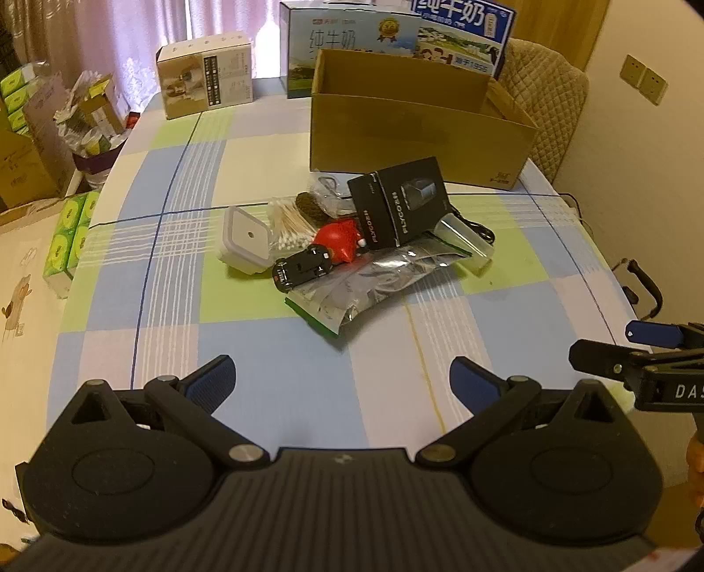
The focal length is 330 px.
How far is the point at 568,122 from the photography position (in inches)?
31.37

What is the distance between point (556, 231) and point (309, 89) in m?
0.54

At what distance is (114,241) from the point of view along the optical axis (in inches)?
14.06

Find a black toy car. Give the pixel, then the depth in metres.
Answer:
(302,266), 0.329 metres

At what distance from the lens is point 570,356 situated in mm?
156

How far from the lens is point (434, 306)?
0.35m

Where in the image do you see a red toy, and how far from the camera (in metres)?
(339, 240), 0.341 metres

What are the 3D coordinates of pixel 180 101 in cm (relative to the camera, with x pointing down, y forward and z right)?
(-34.2, 50.6, -31.1)

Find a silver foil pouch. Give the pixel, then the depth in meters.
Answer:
(374, 281), 0.291 meters

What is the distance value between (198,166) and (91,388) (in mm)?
457

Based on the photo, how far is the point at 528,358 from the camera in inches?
12.42

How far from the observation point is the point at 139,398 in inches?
3.14

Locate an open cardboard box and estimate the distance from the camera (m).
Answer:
(413, 131), 0.399 m

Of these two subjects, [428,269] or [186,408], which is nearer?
[186,408]

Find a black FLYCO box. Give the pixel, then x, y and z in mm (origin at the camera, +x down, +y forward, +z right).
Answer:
(398,203), at (-77, 321, 56)

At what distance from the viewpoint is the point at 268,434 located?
0.839 ft

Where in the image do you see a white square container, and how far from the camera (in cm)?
[244, 237], 32.4 cm

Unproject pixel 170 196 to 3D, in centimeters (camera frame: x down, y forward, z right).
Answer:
(-11.8, 41.0, -24.5)

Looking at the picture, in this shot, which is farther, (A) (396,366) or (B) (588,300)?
(B) (588,300)

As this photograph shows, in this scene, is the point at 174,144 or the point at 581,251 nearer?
the point at 581,251

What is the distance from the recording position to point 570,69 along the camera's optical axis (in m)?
0.65

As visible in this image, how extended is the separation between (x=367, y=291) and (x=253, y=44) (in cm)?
147.5

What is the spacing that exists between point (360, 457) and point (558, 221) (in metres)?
0.56
